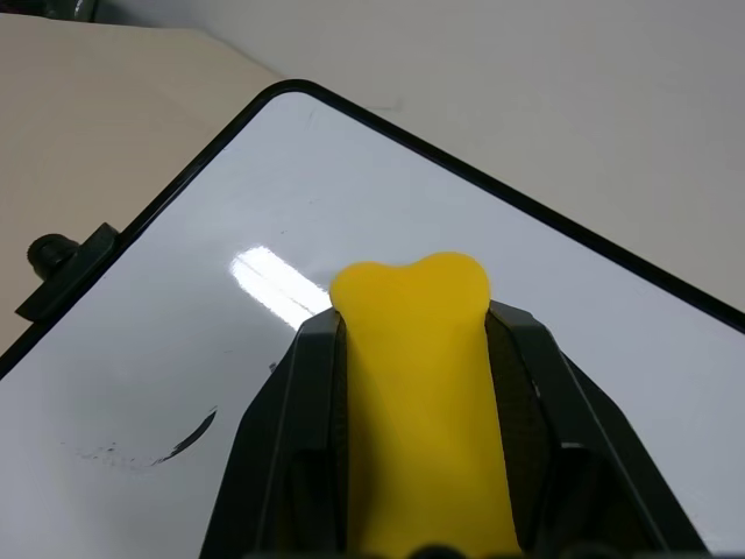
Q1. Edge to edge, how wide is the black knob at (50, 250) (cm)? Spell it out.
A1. one centimetre

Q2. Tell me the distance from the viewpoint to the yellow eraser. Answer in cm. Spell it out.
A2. eight centimetres

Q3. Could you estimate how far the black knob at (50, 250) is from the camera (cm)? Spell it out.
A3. thirteen centimetres

